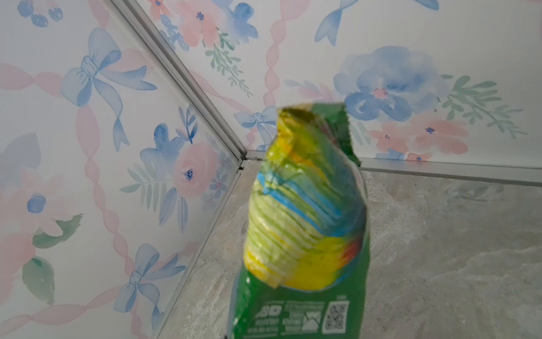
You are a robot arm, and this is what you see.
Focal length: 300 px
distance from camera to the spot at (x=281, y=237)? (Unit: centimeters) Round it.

Close to 8cm.

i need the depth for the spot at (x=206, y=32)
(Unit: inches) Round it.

Looks like 22in.

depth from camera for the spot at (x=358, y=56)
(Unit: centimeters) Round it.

Somewhere near 47cm.

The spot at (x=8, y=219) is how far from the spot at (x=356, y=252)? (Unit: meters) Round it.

0.55m

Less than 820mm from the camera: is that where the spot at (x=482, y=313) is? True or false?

True

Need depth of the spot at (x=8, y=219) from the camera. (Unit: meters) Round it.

0.42m or so.

